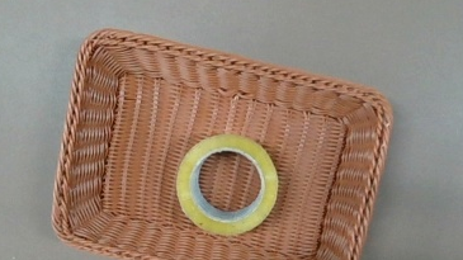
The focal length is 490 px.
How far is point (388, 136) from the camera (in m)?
0.525
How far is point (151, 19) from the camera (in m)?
0.576
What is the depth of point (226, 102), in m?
0.583
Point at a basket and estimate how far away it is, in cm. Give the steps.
Position in the image: (150, 97)
Edge pixels: (65, 131), (373, 203)
Size in the image = sqrt((373 - 65)^2 + (203 - 131)^2) = 316 px
Physical size ≈ 34.4 cm
Distance = focal length * physical size / size in the image = 490 * 34.4 / 316 = 53.3 cm
